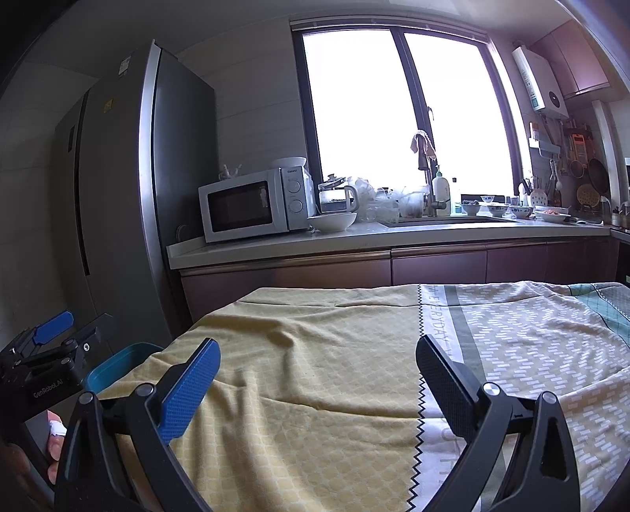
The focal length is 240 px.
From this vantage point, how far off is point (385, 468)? From the viewpoint of this photo, point (385, 468) is 12.9 cm away.
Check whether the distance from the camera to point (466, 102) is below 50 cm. no
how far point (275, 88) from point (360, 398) The Euclidean distance from point (275, 88) to point (360, 398) measures 145.5 cm.
